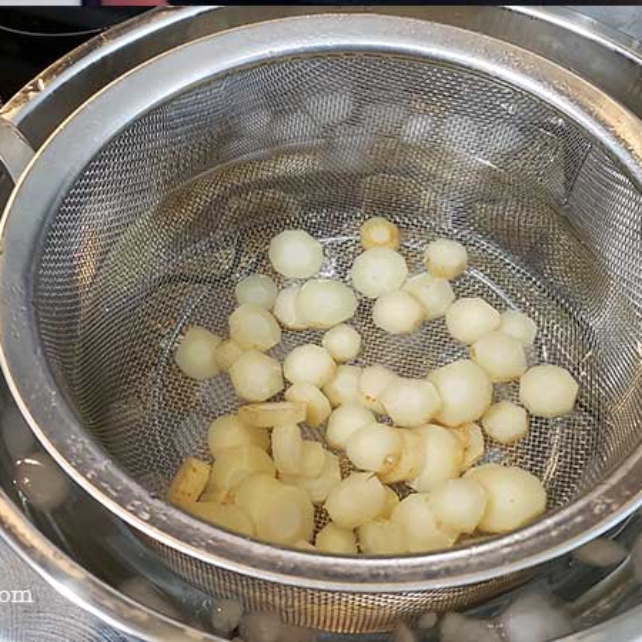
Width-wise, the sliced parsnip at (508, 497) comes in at 24 mm.
